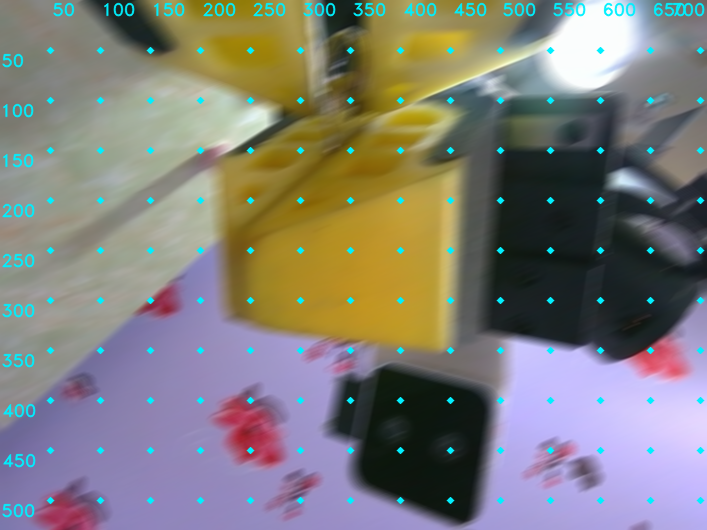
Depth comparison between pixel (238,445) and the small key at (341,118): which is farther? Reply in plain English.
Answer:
Measured from the camera, the farther of pixel (238,445) and the small key at (341,118) is pixel (238,445).
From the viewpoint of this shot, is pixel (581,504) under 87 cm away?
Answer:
Yes.
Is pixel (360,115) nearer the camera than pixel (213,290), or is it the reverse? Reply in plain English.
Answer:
Checking pixel (360,115) against pixel (213,290), the one with less depth is pixel (360,115).
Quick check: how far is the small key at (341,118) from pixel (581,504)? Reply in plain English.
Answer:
Going straight from the small key at (341,118) to pixel (581,504) covers 67.6 cm.
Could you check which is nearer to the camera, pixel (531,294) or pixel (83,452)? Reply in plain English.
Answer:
From the camera's viewpoint, the closer of pixel (531,294) and pixel (83,452) is pixel (531,294).
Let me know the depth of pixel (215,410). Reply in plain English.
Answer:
Pixel (215,410) lies at roughly 62.9 cm from the camera.
